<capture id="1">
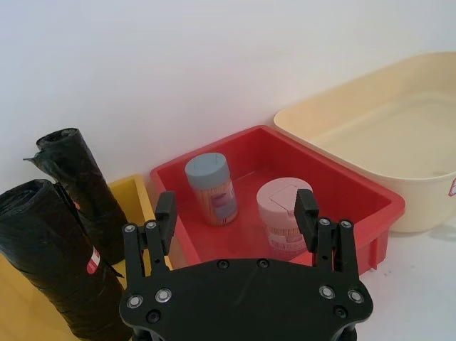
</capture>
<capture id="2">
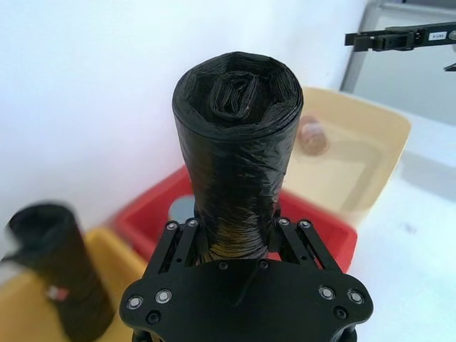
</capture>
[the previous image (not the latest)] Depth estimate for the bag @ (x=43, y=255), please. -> around 0.186 m
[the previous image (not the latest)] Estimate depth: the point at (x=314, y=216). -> around 0.158 m
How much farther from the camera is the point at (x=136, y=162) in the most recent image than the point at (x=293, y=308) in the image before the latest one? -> 0.225 m
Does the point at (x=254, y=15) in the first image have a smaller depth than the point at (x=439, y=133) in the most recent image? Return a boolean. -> true
